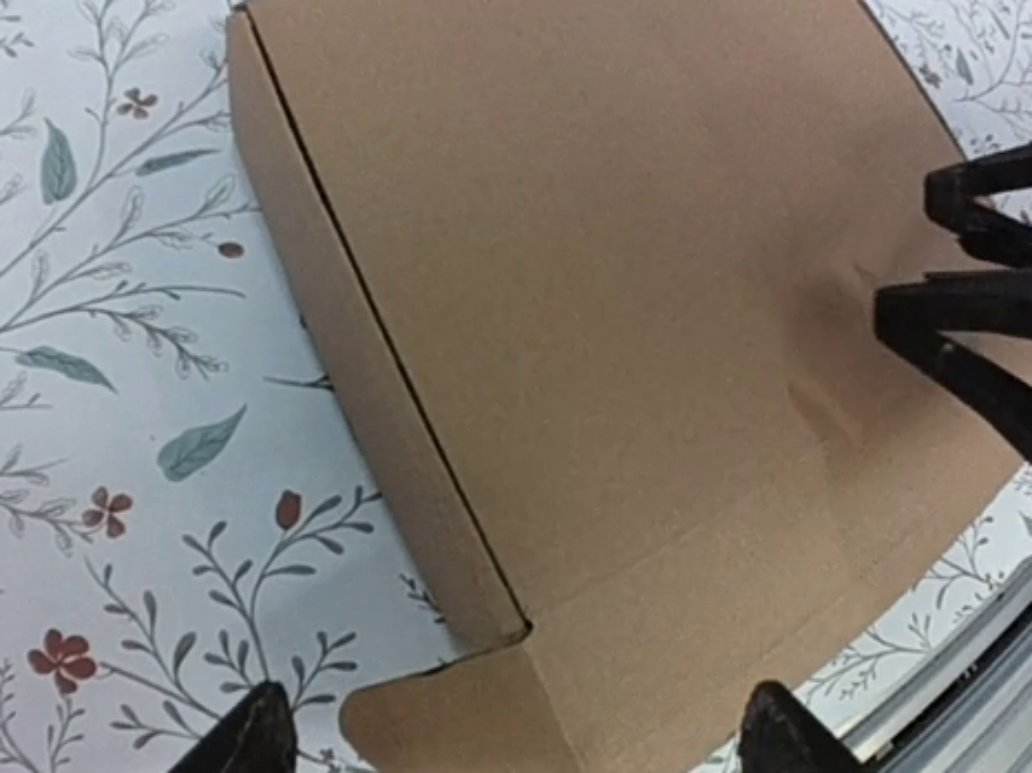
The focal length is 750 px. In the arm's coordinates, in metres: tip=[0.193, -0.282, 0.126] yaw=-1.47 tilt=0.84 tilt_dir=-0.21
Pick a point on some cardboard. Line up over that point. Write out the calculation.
Cardboard: pixel (591, 199)
Where the gripper would land: (412, 675)
Error right in the image ~ 0.041 m
Error up in the image ~ 0.121 m
Image right, in the arm's axes = (cos(yaw), sin(yaw)) = (cos(-1.47), sin(-1.47)) = (0.101, -0.995)
Image up, in the arm's axes = (-sin(yaw), cos(yaw)) = (0.995, 0.101)
Move = error right * image right + error up * image up = 0.041 * (0.101, -0.995) + 0.121 * (0.995, 0.101) = (0.125, -0.029) m
Target = tip + move = (0.193, -0.282) + (0.125, -0.029) = (0.318, -0.311) m
Length of the move = sqrt(0.125**2 + (-0.029)**2) = 0.128 m
Already lined up (within 0.02 m)? 0.128 >= 0.02, so no
